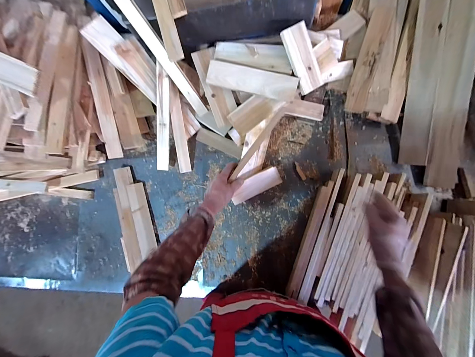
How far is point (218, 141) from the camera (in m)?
0.75
